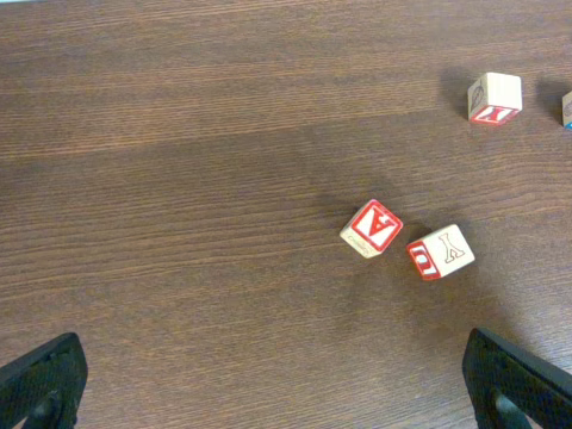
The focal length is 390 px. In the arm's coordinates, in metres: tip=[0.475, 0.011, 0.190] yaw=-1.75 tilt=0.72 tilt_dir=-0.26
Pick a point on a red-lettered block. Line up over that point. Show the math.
Red-lettered block: pixel (373, 227)
Where the gripper would land: (255, 331)
Error right in the picture ≈ 0.083 m
Error up in the picture ≈ 0.074 m
Picture right, in the arm's axes = (cos(yaw), sin(yaw)) = (cos(-1.75), sin(-1.75)) = (-0.178, -0.984)
Picture up, in the arm's axes = (-sin(yaw), cos(yaw)) = (0.984, -0.178)
Move = error right × picture right + error up × picture up = 0.083 × (-0.178, -0.984) + 0.074 × (0.984, -0.178) = (0.058, -0.095) m
Target = tip + move = (0.475, 0.011) + (0.058, -0.095) = (0.533, -0.084) m
Length of the move = √(0.058² + (-0.095)²) = 0.111 m
Lined up already (within 0.02 m)? 0.111 ≥ 0.02, so no
